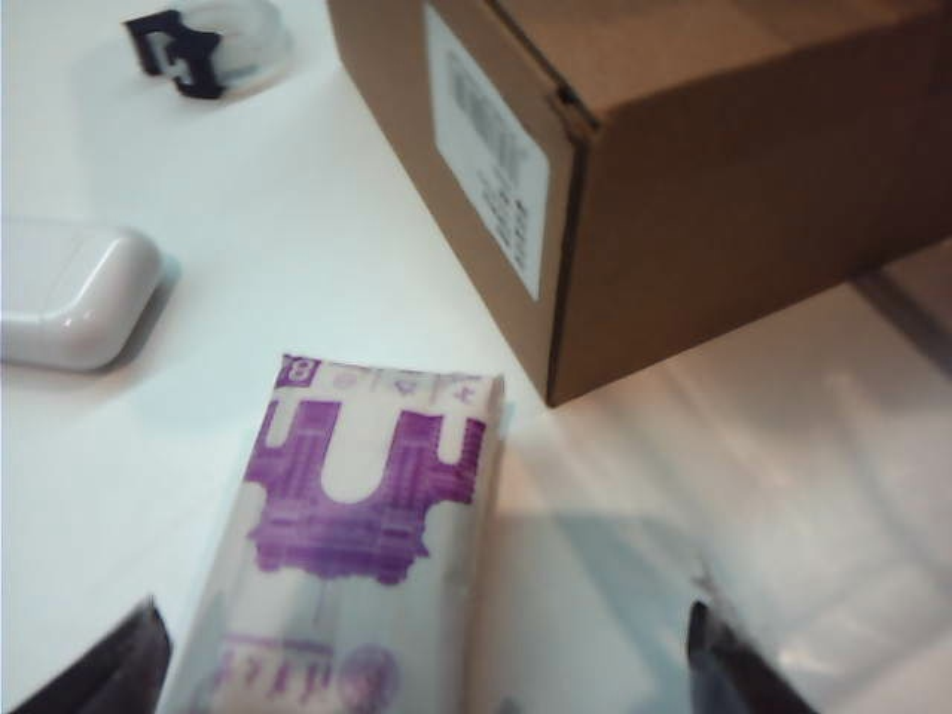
Input: How far apart are the jaw tips and the box seen at 646,174 (cm)? Reply in plain English.
Output: The straight-line distance between the gripper tips and the box seen at 646,174 is 8.2cm.
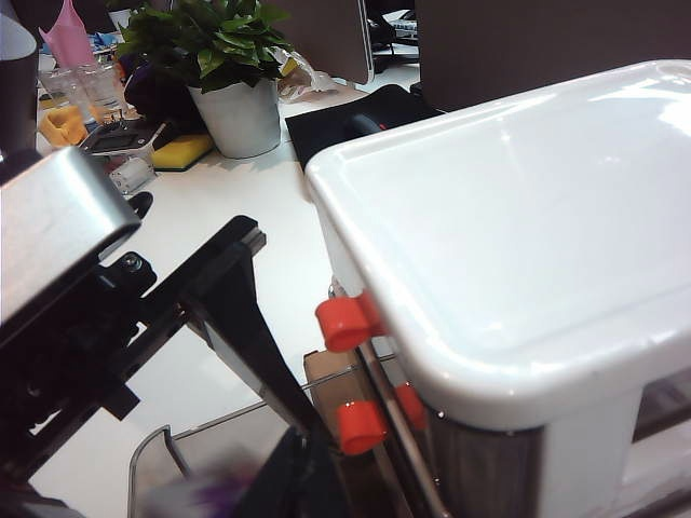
Input: How far apart are the jaw tips and the red-orange knob seen at 361,421 (cm)? Reply in plain English.
Output: The straight-line distance between the gripper tips and the red-orange knob seen at 361,421 is 8.6cm.
